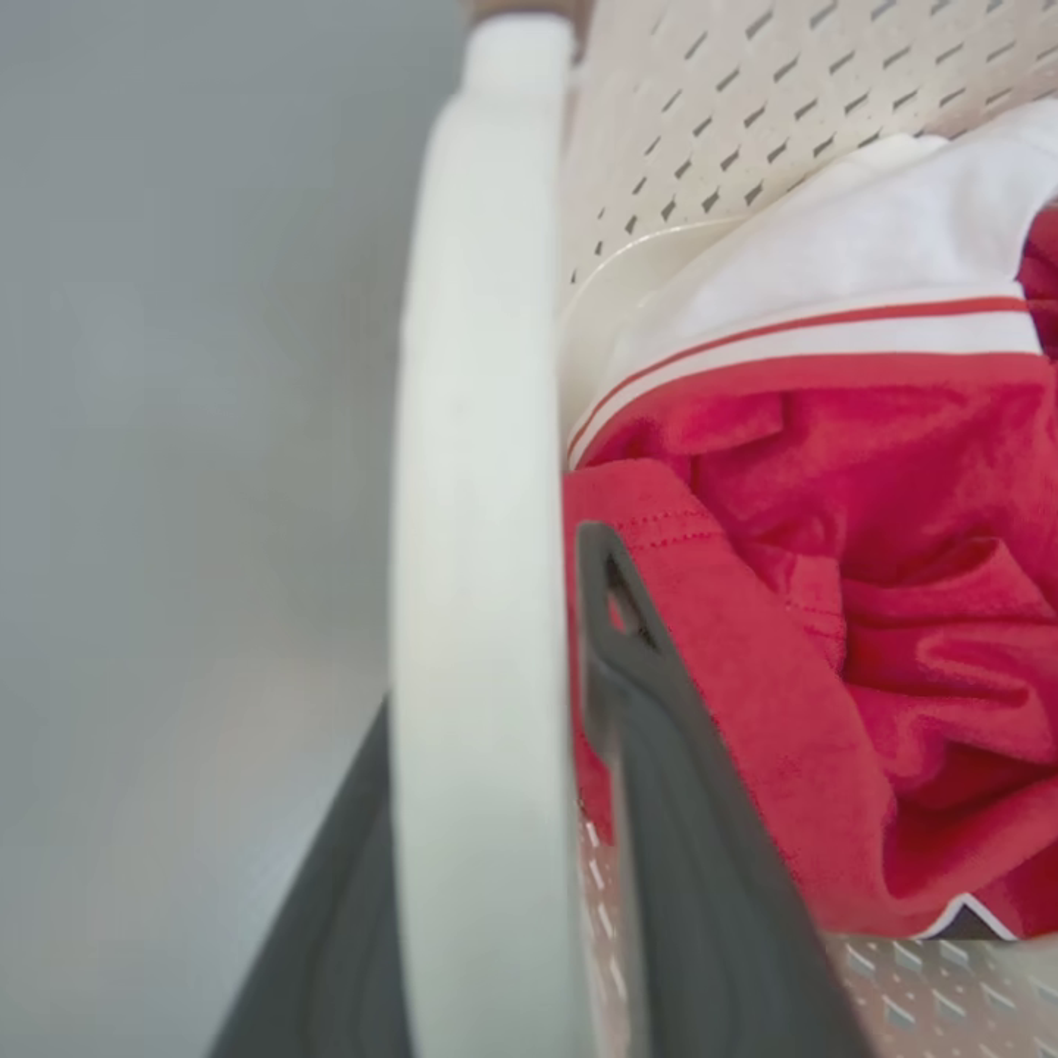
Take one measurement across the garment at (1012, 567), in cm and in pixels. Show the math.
Real span ~ 16.7 cm
Edges: (1012, 112), (1012, 936)
Apparent span = 936 - 112 = 824 px
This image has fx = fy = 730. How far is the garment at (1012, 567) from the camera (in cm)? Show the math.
Distance from the camera = focal length * real span / apparent span = 730 * 16.7 / 824 = 14.8 cm
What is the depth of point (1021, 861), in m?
0.14
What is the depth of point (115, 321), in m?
0.20
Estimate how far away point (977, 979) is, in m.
0.15
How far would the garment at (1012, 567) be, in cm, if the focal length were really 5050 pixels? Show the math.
Distance from the camera = focal length * real span / apparent span = 5050 * 16.7 / 824 = 102.3 cm
